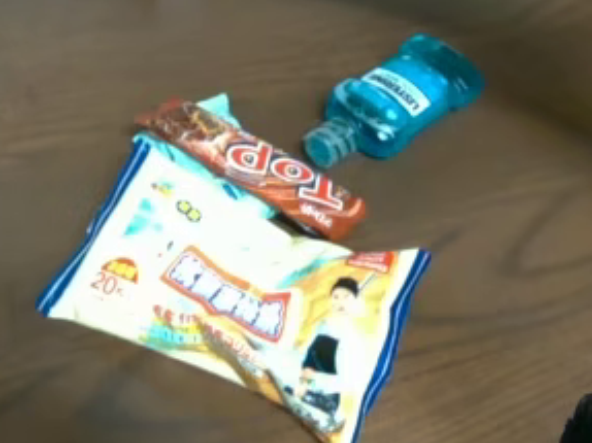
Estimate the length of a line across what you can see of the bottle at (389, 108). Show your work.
True size ≈ 6.4 cm
Endpoints: (367, 75), (411, 139)
Size in pixels = √((411 − 367)² + (139 − 75)²) = 78 px
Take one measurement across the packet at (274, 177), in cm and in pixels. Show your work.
True size ≈ 17.0 cm
Endpoints: (159, 109), (356, 226)
Size in pixels = √((356 − 159)² + (226 − 109)²) = 229 px
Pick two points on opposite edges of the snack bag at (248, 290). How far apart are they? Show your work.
True size ≈ 20.7 cm
Endpoints: (98, 215), (391, 362)
Size in pixels = √((391 − 98)² + (362 − 215)²) = 328 px
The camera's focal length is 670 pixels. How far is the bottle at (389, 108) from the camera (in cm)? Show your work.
Distance from the camera = focal length × true size ÷ size in pixels = 670 × 6.4 ÷ 78 = 55.0 cm
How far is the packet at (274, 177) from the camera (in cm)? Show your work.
Distance from the camera = focal length × true size ÷ size in pixels = 670 × 17.0 ÷ 229 = 49.7 cm
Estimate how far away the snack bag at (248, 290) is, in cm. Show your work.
Distance from the camera = focal length × true size ÷ size in pixels = 670 × 20.7 ÷ 328 = 42.3 cm
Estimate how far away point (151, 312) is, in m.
0.41
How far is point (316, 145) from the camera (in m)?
0.52
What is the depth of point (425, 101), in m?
0.55
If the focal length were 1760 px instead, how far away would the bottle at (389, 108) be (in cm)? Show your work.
Distance from the camera = focal length × true size ÷ size in pixels = 1760 × 6.4 ÷ 78 = 144.4 cm
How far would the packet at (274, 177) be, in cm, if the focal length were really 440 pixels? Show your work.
Distance from the camera = focal length × true size ÷ size in pixels = 440 × 17.0 ÷ 229 = 32.7 cm
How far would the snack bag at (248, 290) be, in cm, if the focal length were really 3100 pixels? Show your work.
Distance from the camera = focal length × true size ÷ size in pixels = 3100 × 20.7 ÷ 328 = 195.6 cm
